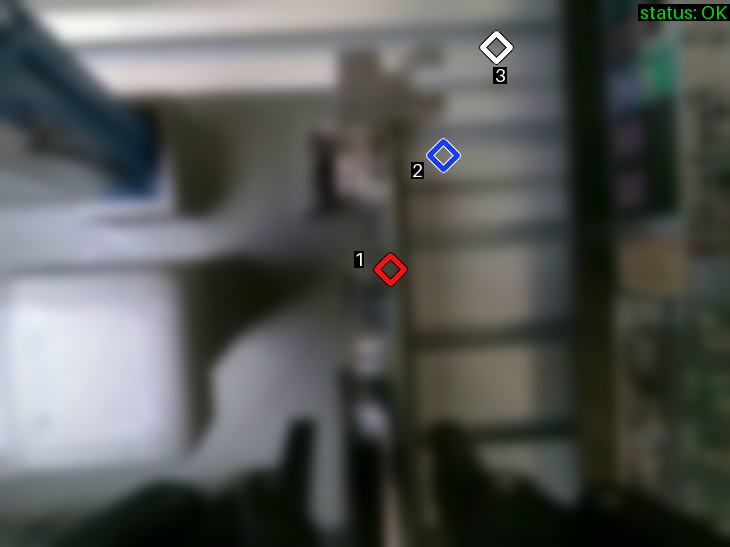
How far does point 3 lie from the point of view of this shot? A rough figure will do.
About 9 inches.

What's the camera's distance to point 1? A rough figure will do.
About 6 inches.

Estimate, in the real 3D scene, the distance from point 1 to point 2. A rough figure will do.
About 4 inches.

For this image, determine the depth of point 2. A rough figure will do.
About 9 inches.

